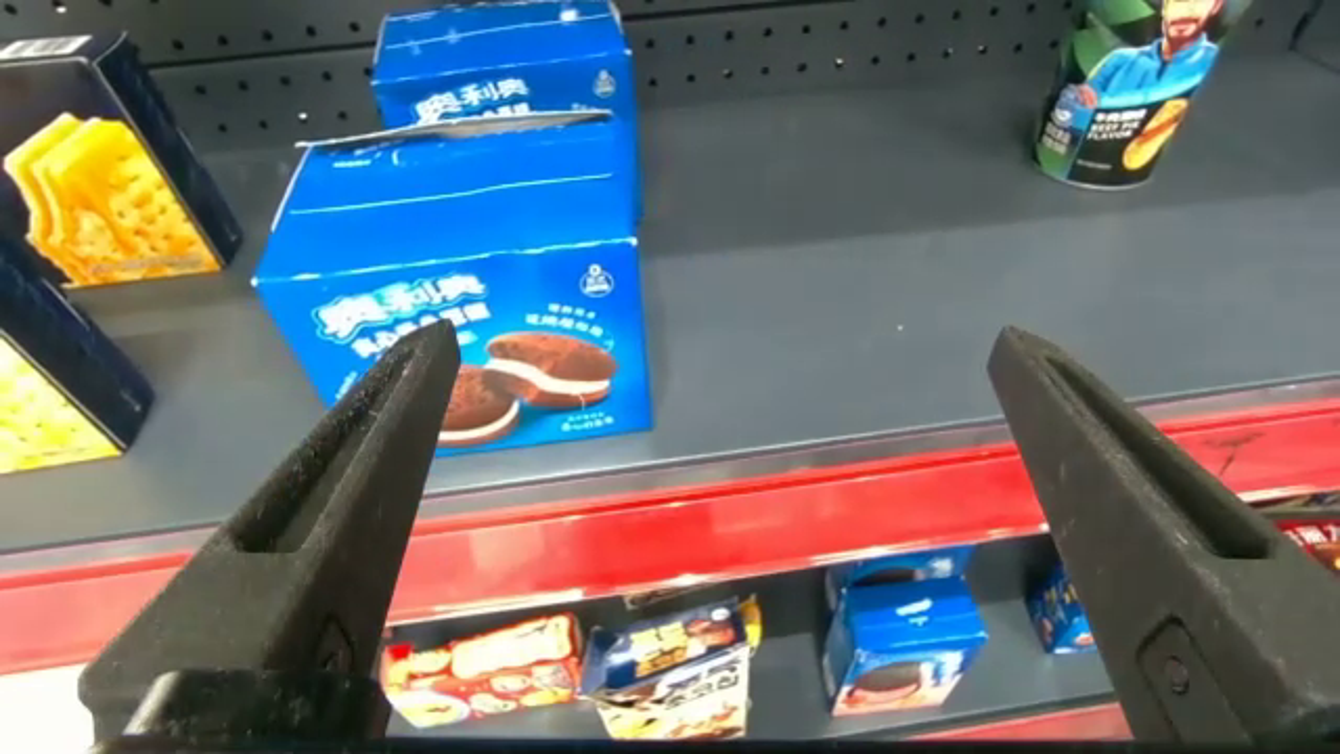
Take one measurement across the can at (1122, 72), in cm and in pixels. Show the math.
Physical span ≈ 6.7 cm
Edge pixels: (1069, 42), (1187, 109)
Apparent span = sqrt((1187 - 1069)^2 + (109 - 42)^2) = 136 px
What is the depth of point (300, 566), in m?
0.073
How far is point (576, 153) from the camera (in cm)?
23.7
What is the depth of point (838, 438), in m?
0.257
